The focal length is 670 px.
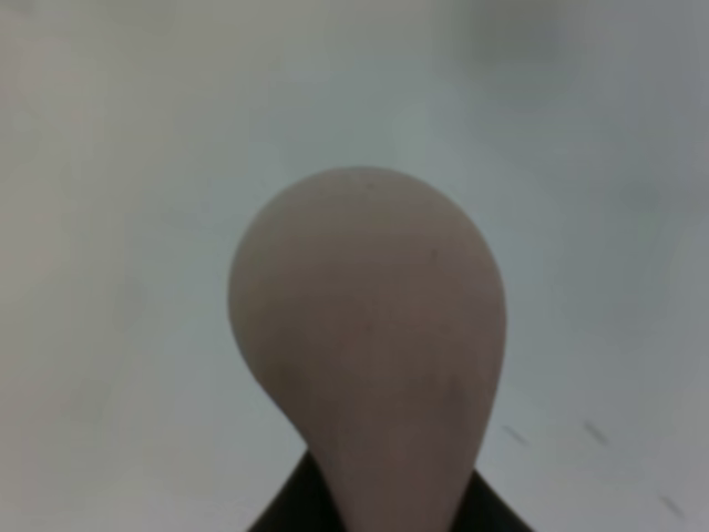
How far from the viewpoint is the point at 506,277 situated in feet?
0.799

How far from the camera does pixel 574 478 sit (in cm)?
24.1

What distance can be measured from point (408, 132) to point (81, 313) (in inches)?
5.83

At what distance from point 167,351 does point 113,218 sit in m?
0.057

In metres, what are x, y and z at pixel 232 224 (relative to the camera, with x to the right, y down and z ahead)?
(-0.048, -0.016, 0.260)

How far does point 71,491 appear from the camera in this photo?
277 mm

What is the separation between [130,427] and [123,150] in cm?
11.0

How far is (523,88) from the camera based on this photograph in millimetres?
239

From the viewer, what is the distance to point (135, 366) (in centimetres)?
27.0

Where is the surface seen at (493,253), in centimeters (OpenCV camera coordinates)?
(5.0, -0.5, 24.5)

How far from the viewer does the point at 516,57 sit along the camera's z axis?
0.238m

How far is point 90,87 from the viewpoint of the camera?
0.871ft

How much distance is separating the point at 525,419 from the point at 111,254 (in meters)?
0.171

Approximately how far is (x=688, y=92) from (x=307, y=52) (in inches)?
5.25

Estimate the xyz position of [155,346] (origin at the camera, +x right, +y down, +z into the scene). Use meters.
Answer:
(-0.080, 0.031, 0.268)

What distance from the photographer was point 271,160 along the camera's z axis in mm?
255

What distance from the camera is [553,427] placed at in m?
0.242

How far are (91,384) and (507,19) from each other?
0.211m
